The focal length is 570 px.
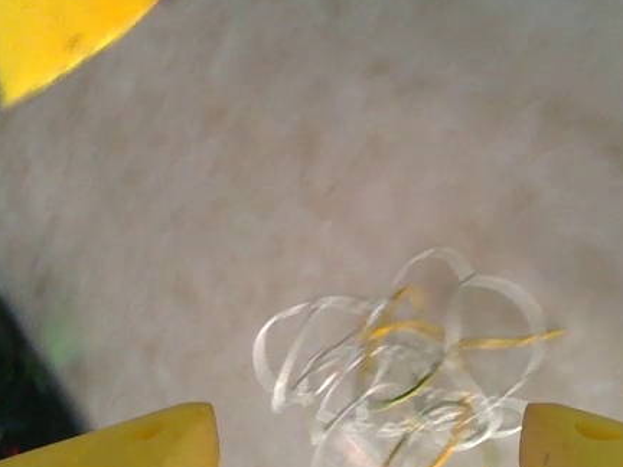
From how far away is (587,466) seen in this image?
0.07 m

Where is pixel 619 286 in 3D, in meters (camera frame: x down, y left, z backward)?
(0.020, -0.114, -0.200)

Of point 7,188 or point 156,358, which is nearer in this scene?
point 156,358

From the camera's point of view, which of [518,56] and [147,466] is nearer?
[147,466]

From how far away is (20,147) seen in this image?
491 millimetres

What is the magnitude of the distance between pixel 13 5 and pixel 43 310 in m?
0.28

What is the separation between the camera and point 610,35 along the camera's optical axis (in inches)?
8.82

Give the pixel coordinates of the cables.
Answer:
(403, 391)

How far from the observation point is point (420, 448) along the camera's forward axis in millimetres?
230

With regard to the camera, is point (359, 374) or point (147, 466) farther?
point (359, 374)

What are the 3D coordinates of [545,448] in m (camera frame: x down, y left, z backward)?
(0.032, -0.034, -0.080)

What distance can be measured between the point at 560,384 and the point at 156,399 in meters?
0.22

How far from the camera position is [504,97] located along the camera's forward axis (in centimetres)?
24.6

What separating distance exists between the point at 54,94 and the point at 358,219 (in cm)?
33.1

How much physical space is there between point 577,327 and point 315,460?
12.9 centimetres

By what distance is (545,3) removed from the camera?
0.24 metres

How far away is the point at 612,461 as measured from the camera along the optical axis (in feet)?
0.22

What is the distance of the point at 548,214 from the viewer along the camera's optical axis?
0.729 ft
